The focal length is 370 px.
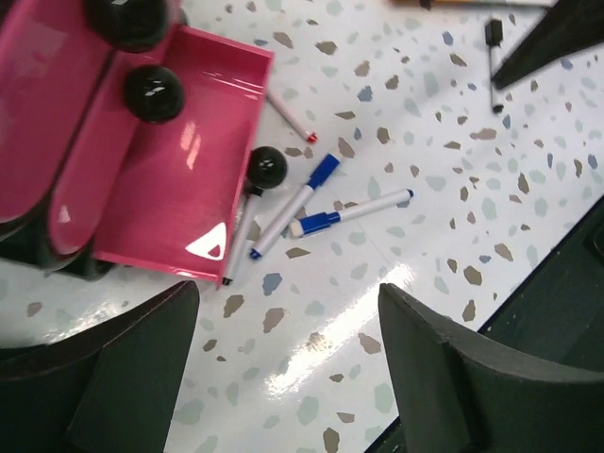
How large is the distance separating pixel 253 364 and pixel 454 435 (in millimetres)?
205

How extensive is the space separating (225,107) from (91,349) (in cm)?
24.1

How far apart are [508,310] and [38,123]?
1.119ft

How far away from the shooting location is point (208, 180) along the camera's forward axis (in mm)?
270

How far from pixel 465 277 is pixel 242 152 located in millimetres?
213

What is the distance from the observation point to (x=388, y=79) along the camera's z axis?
0.343 m

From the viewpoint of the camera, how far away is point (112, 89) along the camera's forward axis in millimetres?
173

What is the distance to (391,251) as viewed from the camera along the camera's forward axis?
0.303 meters

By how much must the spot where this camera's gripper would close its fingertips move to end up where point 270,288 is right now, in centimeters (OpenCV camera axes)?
(-2.0, 1.9, 12.7)

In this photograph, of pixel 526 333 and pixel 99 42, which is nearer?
pixel 99 42

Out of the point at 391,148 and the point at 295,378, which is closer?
the point at 295,378

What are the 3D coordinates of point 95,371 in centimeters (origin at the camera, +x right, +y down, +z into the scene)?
(-4.4, 2.9, 7.5)

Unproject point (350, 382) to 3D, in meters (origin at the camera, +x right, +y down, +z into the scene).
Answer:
(0.032, 0.114, 0.272)

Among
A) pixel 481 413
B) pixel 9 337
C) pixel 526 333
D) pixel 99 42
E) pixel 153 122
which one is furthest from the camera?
pixel 526 333

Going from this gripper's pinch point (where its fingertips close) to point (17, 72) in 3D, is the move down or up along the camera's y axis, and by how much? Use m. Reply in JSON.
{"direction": "up", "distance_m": 0.072}

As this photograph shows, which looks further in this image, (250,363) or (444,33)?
(444,33)

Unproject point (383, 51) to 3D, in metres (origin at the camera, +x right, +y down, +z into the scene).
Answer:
(0.072, -0.170, 0.350)

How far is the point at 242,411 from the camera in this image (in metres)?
0.252

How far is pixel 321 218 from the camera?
28.5 cm

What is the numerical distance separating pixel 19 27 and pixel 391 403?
29.3cm

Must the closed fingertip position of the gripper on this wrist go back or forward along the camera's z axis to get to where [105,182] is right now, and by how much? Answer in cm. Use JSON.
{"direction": "forward", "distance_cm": 4.4}

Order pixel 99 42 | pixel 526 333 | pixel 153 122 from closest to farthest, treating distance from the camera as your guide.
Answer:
1. pixel 99 42
2. pixel 153 122
3. pixel 526 333

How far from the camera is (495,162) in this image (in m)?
0.348

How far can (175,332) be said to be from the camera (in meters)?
0.120

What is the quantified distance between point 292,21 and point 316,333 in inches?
10.86

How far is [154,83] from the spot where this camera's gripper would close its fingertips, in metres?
0.124

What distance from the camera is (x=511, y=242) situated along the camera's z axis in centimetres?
33.1
